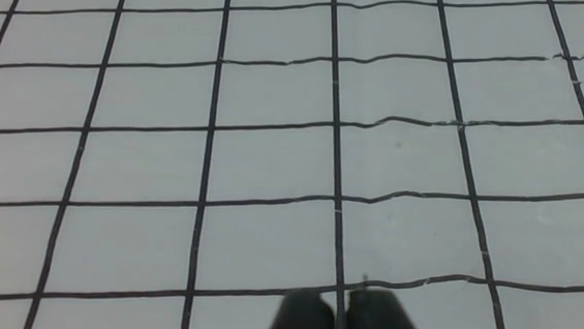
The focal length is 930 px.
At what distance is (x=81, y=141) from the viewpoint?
0.33 m

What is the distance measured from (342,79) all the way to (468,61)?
0.05 metres

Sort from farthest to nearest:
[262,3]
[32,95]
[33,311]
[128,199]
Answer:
1. [262,3]
2. [32,95]
3. [128,199]
4. [33,311]

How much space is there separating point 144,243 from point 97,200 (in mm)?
26

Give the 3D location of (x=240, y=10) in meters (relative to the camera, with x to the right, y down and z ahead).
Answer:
(-0.021, -0.064, 0.385)

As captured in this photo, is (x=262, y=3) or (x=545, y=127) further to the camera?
(x=262, y=3)

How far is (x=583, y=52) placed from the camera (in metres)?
0.36

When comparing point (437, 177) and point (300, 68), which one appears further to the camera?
point (300, 68)

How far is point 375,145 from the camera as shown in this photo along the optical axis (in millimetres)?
326

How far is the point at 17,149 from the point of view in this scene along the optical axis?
0.33m

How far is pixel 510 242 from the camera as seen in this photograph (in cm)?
29.2

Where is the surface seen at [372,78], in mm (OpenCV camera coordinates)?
(31, -33, 352)

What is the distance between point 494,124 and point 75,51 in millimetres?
164

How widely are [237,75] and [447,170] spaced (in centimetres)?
9.1

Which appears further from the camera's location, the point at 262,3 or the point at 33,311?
the point at 262,3

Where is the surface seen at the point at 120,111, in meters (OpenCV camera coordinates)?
(-0.063, -0.020, 0.342)

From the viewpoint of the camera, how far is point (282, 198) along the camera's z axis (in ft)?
1.01

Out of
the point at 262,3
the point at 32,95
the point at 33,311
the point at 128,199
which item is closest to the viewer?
the point at 33,311

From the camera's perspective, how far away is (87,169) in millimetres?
322

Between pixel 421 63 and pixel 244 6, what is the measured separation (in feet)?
0.26

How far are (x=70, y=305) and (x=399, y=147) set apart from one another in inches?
4.79

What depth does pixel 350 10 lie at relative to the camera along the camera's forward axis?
1.255 ft

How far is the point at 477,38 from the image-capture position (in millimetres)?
368
